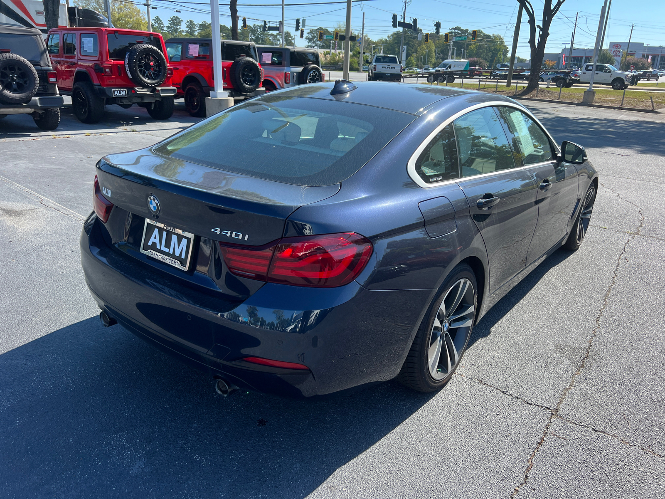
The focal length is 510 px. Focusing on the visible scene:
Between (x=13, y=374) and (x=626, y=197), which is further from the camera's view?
(x=626, y=197)

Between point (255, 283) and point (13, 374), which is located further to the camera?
point (13, 374)

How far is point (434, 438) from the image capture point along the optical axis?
8.12ft

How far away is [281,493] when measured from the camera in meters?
2.11

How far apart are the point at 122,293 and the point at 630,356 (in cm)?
308

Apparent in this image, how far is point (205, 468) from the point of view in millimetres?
2217

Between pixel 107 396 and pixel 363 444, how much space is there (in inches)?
53.0

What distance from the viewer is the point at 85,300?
3.68 m

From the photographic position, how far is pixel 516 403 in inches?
109

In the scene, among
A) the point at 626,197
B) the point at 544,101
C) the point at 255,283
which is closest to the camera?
the point at 255,283

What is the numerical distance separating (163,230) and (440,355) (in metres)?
1.59

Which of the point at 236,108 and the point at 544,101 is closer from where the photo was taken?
the point at 236,108

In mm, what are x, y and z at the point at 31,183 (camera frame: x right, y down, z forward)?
(-3933, -866, 6641)

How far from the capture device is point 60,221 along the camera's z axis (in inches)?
209

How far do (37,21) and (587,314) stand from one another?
85.2ft

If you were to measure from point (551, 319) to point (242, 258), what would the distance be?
8.58 feet

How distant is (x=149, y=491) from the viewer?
6.82ft

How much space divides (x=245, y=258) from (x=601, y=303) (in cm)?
318

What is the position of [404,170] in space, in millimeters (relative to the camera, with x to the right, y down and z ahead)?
(343, -379, 2436)

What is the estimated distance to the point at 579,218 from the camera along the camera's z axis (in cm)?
481

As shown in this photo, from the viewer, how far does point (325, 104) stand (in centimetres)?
303

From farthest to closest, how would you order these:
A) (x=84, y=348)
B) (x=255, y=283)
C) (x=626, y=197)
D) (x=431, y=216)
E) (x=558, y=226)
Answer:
(x=626, y=197), (x=558, y=226), (x=84, y=348), (x=431, y=216), (x=255, y=283)

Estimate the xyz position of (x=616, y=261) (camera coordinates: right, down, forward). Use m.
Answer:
(2.74, 0.11, 4.91)
